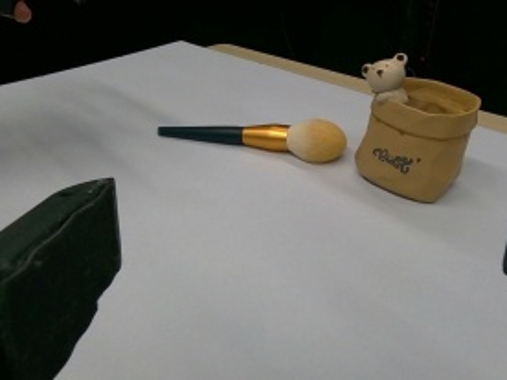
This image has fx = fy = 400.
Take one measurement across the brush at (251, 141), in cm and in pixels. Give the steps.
True size ≈ 15.0 cm
Edges: (195, 141), (346, 141)
Size in the image = 346 - 195 = 151 px
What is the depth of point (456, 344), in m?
0.209
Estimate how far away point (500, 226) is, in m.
0.286
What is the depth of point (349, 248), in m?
0.271
